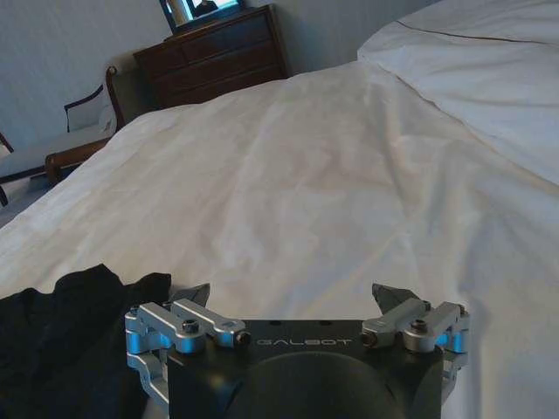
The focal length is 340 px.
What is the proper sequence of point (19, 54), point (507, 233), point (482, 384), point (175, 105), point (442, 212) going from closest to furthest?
point (482, 384)
point (507, 233)
point (442, 212)
point (175, 105)
point (19, 54)

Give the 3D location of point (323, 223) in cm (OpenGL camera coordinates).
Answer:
(6.1, -1.5, -43.8)

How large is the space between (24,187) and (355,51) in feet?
12.368

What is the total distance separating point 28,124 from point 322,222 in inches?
171.09

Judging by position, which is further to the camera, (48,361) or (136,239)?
(136,239)

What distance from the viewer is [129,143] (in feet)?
3.651

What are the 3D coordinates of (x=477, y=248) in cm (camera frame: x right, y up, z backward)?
(19.3, -3.4, -32.6)

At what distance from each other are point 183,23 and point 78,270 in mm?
3065

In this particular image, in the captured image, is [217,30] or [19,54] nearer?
[217,30]

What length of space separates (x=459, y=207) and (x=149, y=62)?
2.945 meters

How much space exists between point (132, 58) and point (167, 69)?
28.8 cm

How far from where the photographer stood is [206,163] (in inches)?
29.05

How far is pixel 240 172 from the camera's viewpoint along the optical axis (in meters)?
0.640

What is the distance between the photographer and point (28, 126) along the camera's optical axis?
3677 millimetres

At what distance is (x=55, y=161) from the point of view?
5.387 feet

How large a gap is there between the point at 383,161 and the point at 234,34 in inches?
98.33

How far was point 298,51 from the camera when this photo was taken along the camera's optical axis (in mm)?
3082

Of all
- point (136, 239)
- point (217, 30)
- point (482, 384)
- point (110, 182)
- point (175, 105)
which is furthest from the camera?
point (175, 105)

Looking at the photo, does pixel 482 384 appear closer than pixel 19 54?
Yes

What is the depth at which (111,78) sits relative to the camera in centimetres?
262.2

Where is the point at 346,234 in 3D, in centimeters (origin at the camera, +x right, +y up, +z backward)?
(8.4, -2.6, -41.1)

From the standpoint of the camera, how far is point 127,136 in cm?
121.8

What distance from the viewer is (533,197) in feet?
1.172
